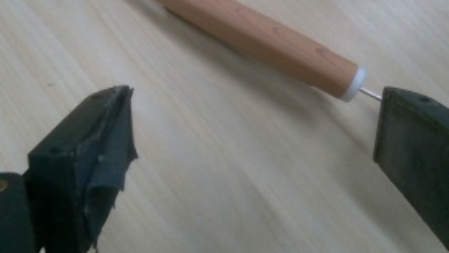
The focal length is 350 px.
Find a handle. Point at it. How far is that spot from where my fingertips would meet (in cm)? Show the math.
Where the fingertips would meet: at (249, 103), depth ≈ 11.2 cm
Handle: at (237, 25), depth ≈ 14.9 cm
Ahead = object depth - fingertip depth = 14.9 - 11.2 = 3.7 cm
Right of the fingertips ≈ -0.2 cm
Down from the fingertips ≈ -3.1 cm
Straight-line distance = √(ahead² + right² + down²) = √(3.7² + (-0.2)² + (-3.1)²) = 4.8 cm
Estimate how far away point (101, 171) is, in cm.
7.4
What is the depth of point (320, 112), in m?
0.168
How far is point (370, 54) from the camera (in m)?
0.195
